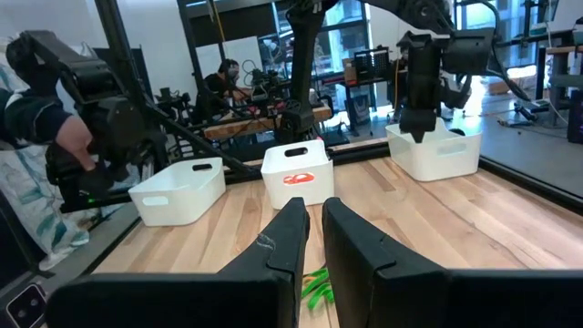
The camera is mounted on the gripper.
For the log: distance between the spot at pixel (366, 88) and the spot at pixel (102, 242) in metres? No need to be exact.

3.6

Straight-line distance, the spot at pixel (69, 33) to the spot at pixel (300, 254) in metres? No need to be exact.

3.5

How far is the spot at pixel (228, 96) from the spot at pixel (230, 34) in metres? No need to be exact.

0.8

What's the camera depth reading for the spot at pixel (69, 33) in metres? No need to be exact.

2.6

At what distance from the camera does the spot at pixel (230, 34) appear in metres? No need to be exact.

2.7

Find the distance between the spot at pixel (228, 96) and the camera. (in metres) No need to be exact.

2.3

